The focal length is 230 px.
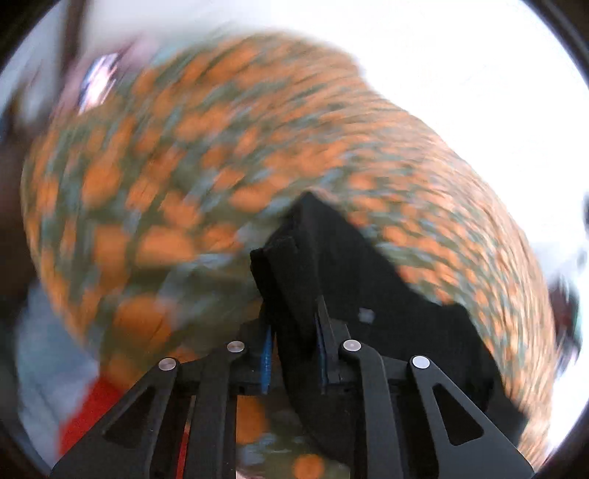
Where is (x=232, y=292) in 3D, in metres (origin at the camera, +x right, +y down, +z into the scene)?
(-0.049, 0.041, 0.181)

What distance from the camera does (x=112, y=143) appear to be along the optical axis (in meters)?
0.194

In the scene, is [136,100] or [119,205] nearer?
[119,205]

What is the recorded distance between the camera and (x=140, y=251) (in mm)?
169

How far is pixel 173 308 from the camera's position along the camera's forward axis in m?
0.156

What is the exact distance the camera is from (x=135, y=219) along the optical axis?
0.584ft

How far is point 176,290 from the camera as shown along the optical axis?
0.543ft

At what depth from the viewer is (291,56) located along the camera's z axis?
1.342 feet

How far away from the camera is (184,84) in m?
0.271

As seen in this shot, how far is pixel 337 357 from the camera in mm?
77

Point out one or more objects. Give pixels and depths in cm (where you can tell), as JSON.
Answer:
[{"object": "black pants", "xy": [368, 276]}, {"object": "bedspread", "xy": [184, 147], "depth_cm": 23.4}]

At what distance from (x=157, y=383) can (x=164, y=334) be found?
0.345 feet

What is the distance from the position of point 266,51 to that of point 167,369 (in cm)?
50.0

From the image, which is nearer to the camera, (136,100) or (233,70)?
(136,100)

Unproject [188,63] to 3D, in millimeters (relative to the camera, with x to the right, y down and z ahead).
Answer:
(-176, -307, 268)

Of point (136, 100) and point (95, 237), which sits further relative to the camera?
point (136, 100)

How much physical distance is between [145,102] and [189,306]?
299 millimetres

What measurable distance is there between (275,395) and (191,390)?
0.355 ft
